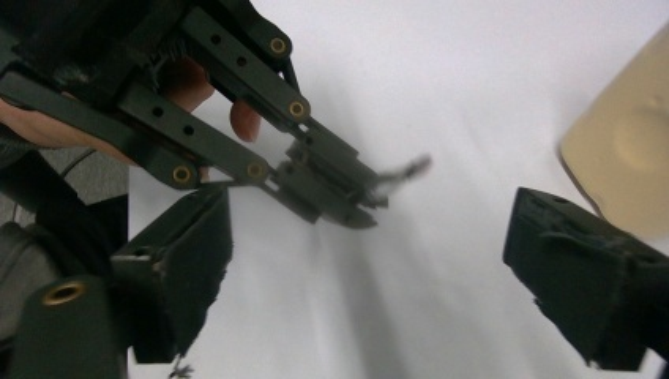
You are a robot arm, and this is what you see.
**Give me the depth of the pen @ (406,169).**
About 242 millimetres

**Give me the depth of the spot at pixel (59,100).**
About 95 millimetres

**Give me the depth of the spot at pixel (19,97).**
About 92 millimetres

**Give me the depth of the spot at pixel (647,303).**
About 61 millimetres

**Give me the depth of the spot at pixel (597,299).**
About 66 millimetres

**Give me the depth of the spot at pixel (444,16).**
About 315 millimetres

**What is the depth value of the spot at pixel (595,92)?**
About 266 millimetres

